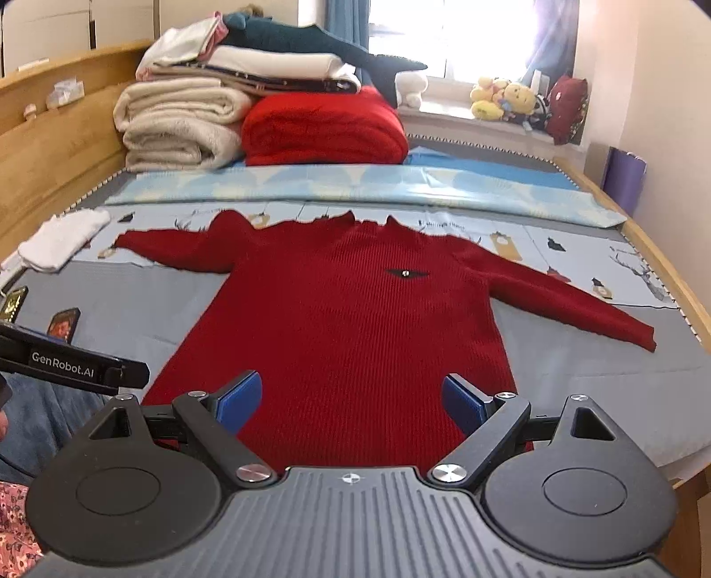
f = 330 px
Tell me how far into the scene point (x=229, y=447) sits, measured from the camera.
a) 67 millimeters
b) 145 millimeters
a)
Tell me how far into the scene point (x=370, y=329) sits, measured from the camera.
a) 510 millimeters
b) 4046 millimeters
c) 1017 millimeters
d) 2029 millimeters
a)
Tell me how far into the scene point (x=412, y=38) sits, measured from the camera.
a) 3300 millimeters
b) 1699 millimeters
b)
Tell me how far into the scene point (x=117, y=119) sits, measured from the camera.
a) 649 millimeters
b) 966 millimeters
b)
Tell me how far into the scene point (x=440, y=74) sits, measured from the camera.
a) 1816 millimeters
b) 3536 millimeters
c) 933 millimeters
a)
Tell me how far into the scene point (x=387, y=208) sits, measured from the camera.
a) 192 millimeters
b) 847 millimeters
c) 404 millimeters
b)
